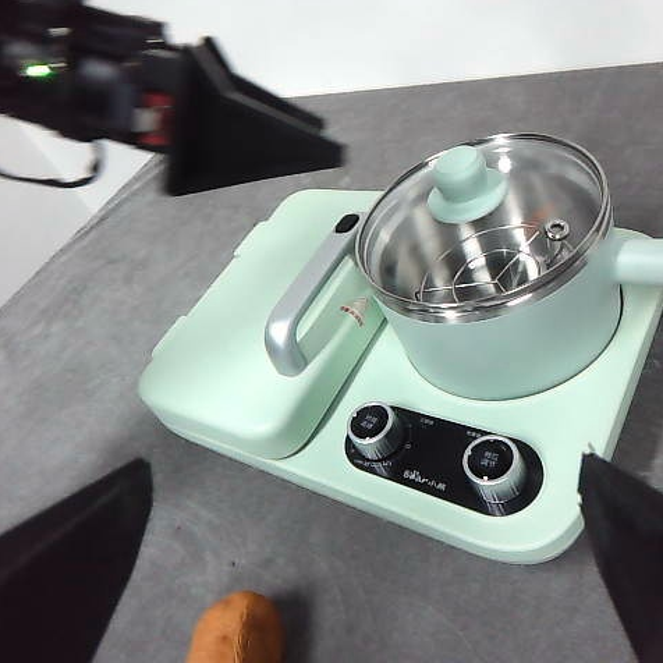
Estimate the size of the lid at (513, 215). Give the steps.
Actual size: about 15.2 cm
Edge pixels: (366, 273), (605, 180)
Size in the image = sqrt((605 - 366)^2 + (273 - 180)^2) = 256 px
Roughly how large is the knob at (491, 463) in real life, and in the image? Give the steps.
Actual size: about 3.8 cm
Edge pixels: (479, 438), (510, 499)
Size in the image = sqrt((510 - 479)^2 + (499 - 438)^2) = 68 px
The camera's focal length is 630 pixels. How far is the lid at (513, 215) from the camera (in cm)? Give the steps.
Distance from the camera = focal length * actual size / size in the image = 630 * 15.2 / 256 = 37.4 cm
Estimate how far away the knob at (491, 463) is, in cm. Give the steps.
Distance from the camera = focal length * actual size / size in the image = 630 * 3.8 / 68 = 35.2 cm
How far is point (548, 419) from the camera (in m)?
0.382
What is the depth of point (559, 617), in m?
0.360
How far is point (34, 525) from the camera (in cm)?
9.4
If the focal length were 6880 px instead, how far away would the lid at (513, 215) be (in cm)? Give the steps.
Distance from the camera = focal length * actual size / size in the image = 6880 * 15.2 / 256 = 408.5 cm
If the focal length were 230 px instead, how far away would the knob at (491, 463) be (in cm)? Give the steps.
Distance from the camera = focal length * actual size / size in the image = 230 * 3.8 / 68 = 12.9 cm
